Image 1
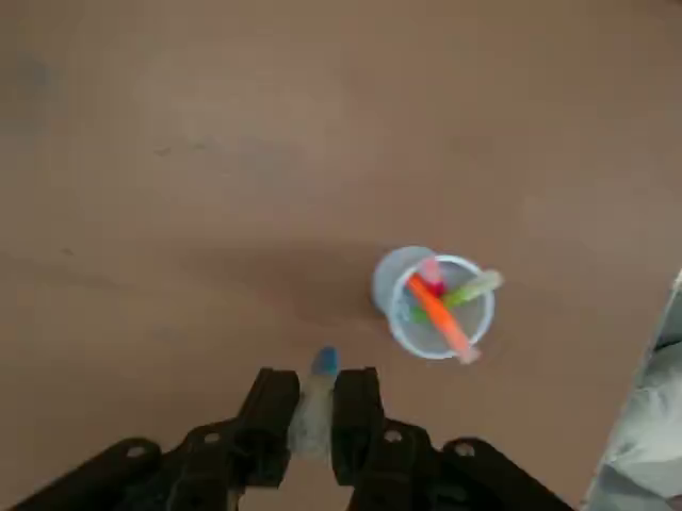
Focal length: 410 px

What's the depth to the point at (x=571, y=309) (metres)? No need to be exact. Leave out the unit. 0.47
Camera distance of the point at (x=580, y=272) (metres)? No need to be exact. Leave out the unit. 0.46
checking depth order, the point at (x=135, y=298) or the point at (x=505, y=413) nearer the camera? point at (x=135, y=298)
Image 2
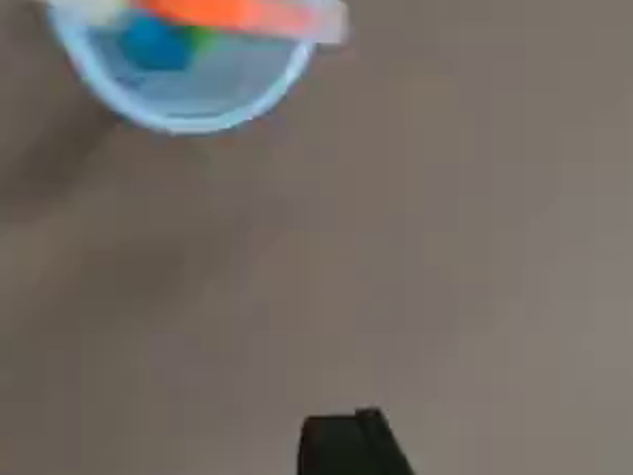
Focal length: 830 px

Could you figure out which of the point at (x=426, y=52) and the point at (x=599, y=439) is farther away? point at (x=599, y=439)
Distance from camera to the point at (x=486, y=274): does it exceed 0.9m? no
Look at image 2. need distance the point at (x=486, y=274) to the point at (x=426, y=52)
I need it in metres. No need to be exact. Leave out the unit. 0.13
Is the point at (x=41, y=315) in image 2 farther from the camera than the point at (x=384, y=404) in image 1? no
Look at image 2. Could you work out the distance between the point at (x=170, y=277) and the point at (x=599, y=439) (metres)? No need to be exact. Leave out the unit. 0.31
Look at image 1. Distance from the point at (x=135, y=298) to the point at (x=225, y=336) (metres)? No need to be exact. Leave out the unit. 0.09
